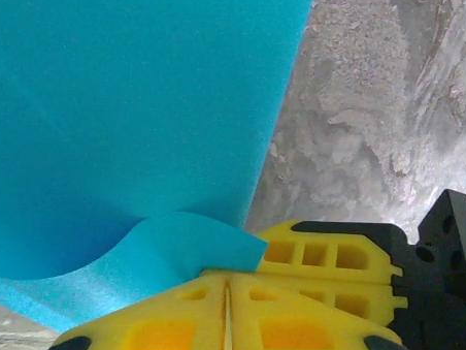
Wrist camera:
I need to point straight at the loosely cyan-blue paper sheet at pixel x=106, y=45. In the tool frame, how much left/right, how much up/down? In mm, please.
27 mm left, 53 mm up
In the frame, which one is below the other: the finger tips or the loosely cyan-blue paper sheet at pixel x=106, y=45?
the finger tips
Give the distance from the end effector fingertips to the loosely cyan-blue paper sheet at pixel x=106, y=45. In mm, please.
63 mm
